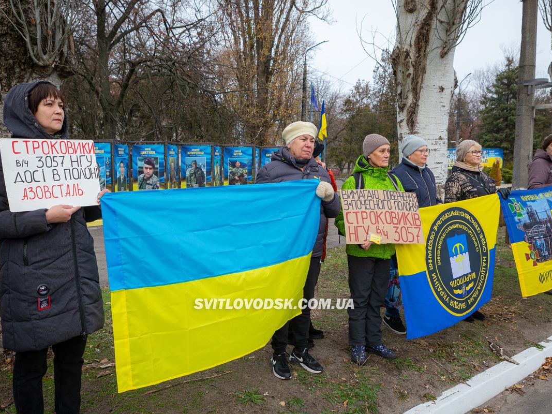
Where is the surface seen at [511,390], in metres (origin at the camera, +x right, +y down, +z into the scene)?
(1.98, 1.54, 3.47)

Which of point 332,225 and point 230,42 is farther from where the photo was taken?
point 230,42

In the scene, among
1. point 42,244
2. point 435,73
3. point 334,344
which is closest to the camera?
point 42,244

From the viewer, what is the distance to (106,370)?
125 inches

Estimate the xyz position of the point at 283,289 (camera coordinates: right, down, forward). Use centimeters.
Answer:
(5, 61, 309)

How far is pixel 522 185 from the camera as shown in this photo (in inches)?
423

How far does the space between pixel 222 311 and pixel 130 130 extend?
581 inches

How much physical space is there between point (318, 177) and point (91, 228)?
8.99 metres

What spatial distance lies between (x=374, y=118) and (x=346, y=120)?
569 centimetres

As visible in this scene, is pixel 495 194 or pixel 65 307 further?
pixel 495 194

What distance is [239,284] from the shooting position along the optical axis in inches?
113

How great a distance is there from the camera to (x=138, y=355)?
8.02 feet

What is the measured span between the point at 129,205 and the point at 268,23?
56.6ft

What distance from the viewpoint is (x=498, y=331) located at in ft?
13.8

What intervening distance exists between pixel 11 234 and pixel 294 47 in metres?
19.0

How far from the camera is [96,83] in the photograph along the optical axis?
541 inches

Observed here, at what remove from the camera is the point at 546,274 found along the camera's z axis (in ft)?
15.8

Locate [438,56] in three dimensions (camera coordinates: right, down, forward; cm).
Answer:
(201, -186, 510)

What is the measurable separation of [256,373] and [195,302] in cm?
98

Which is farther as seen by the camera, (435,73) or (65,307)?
(435,73)

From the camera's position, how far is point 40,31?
294 centimetres

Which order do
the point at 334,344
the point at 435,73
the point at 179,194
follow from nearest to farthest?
the point at 179,194 → the point at 334,344 → the point at 435,73

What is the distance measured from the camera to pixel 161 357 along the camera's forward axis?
2.53 m
